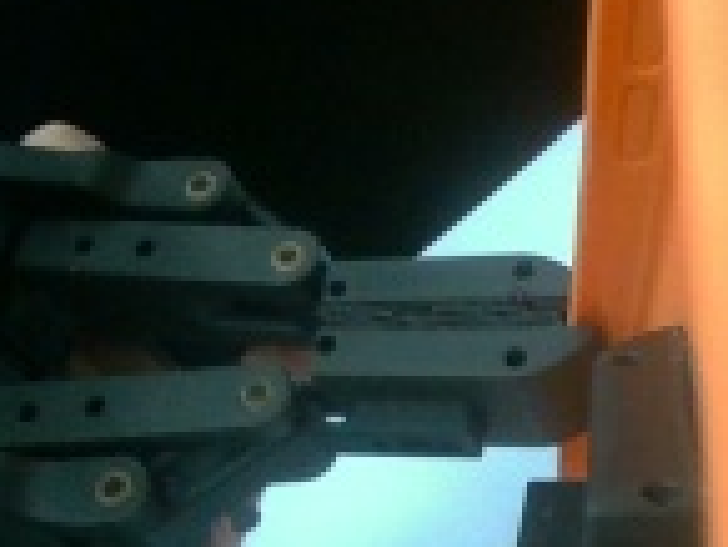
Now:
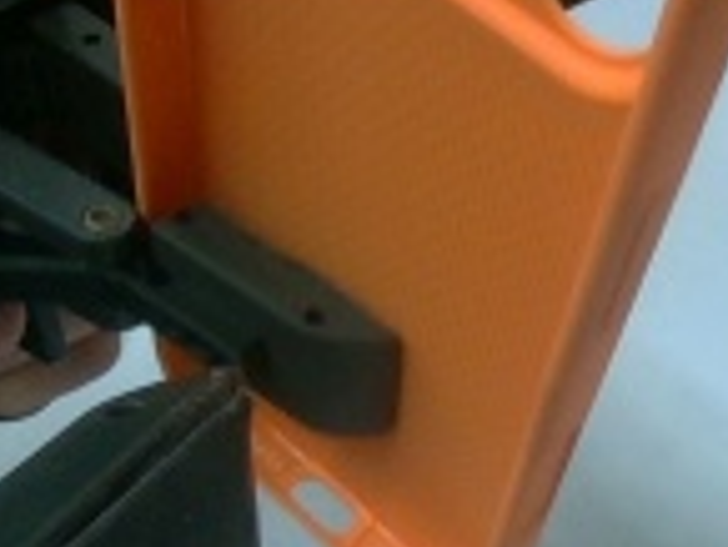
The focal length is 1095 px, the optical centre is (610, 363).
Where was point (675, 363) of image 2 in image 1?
out of view
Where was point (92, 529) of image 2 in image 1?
on the gripper
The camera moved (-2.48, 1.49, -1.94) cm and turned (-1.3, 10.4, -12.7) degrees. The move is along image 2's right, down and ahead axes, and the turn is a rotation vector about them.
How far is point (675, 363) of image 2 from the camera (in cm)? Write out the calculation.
Same point in image 1: out of view, so can't triangulate
Depth: about 38.5 cm
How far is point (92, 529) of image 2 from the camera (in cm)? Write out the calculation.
Same point in image 1: it moves with the camera, so can't triangulate
Depth: about 6.7 cm
